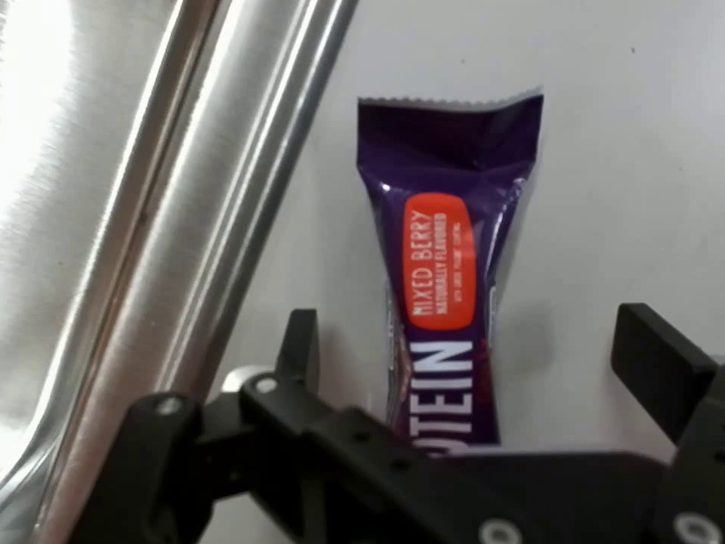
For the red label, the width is 1.9 centimeters.
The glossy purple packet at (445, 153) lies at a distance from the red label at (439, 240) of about 2.3 centimeters.
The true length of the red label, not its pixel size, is 3.6 centimeters.
